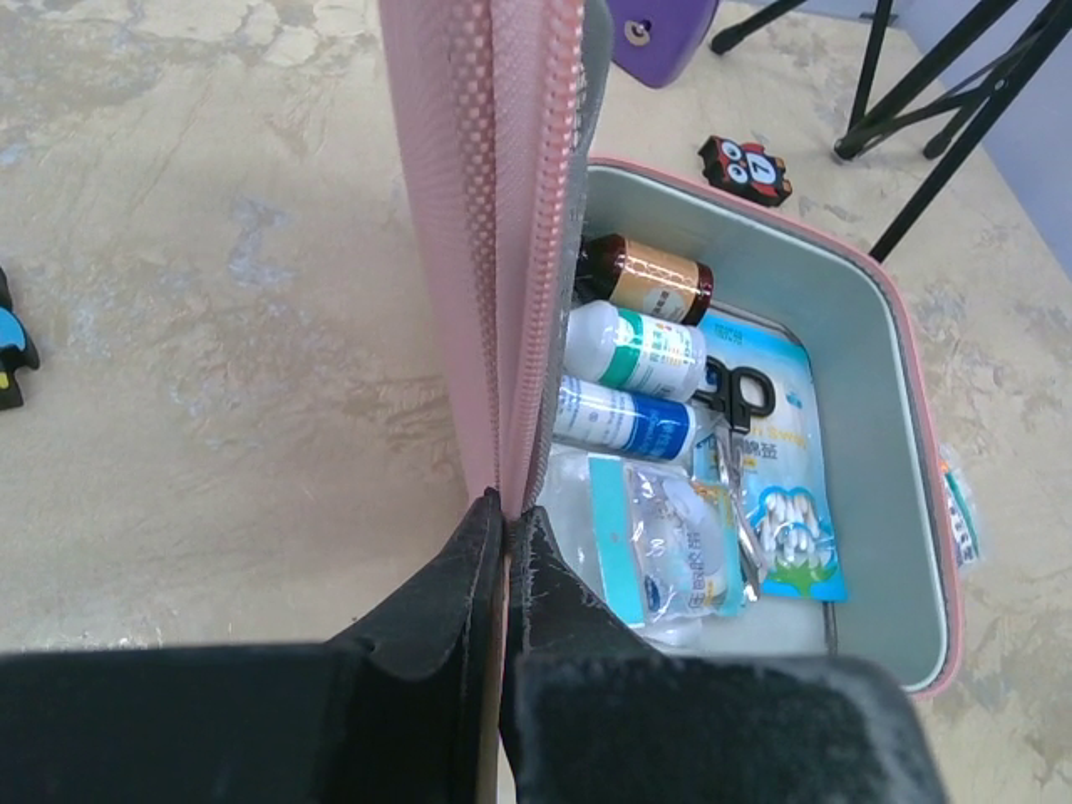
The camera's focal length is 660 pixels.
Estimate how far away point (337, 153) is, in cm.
38.8
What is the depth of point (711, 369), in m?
0.394
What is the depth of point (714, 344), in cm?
42.1
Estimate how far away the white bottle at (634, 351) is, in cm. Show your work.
Actual size ≈ 4.2 cm
Edges: (623, 389), (645, 315)
Size in pixels = √((645 − 623)² + (389 − 315)²) = 77 px
Depth = focal length × actual size / size in pixels = 660 × 4.2 / 77 = 36.0 cm
